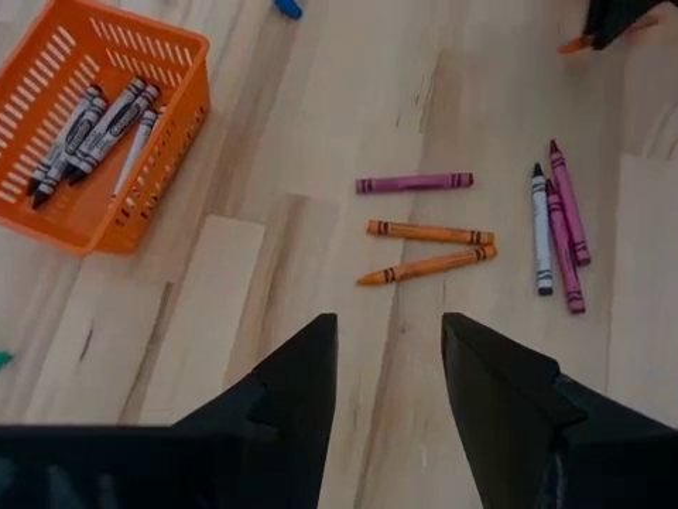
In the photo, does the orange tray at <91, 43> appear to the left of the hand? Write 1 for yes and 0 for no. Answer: 1
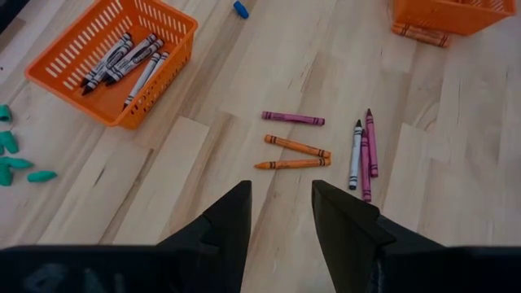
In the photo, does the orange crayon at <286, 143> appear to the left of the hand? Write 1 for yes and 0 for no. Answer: 0
